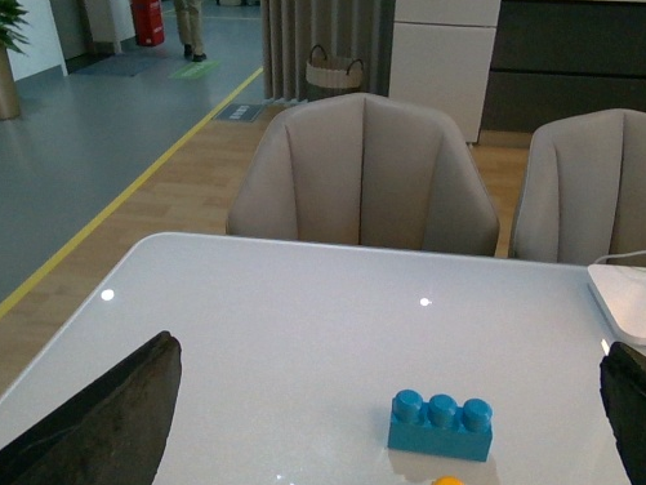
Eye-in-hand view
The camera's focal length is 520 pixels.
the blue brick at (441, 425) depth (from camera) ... 468 millimetres
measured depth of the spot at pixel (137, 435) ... 83 millimetres
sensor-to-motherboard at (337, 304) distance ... not in this picture
